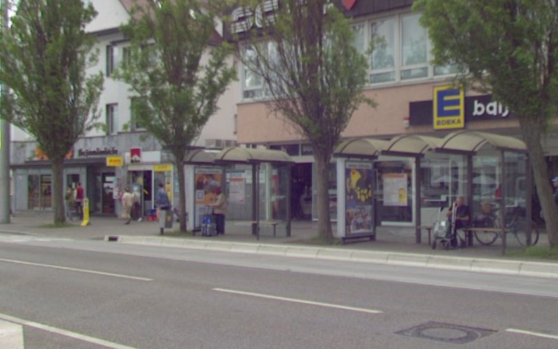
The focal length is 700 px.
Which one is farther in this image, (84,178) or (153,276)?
(84,178)

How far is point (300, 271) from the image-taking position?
13.1 m

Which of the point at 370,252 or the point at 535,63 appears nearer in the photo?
the point at 535,63

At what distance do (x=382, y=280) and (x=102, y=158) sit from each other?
90.0 ft

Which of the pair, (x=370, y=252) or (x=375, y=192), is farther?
(x=375, y=192)

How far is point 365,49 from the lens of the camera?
24200mm

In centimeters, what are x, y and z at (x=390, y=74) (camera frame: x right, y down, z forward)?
(381, -329, 2377)

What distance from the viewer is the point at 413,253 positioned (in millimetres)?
16070

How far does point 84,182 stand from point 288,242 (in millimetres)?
19893

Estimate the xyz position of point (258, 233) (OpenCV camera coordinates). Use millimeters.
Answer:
(-564, 1676, 20542)

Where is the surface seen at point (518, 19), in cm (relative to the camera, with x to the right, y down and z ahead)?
(471, -295, 1369)

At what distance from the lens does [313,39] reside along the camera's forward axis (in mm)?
18800

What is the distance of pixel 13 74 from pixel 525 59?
21.4m

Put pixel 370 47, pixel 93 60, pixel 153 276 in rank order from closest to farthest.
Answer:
pixel 153 276 → pixel 370 47 → pixel 93 60

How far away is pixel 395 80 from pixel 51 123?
14.1 m

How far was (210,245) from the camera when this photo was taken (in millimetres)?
19212

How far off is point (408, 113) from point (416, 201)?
211 inches

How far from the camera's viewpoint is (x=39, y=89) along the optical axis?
1167 inches

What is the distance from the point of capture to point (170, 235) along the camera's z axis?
75.7ft

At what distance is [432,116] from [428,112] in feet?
0.86

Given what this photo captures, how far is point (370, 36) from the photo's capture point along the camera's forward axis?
2419 centimetres

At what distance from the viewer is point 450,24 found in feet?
46.6

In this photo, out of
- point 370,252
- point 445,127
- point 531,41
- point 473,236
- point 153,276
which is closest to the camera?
point 153,276
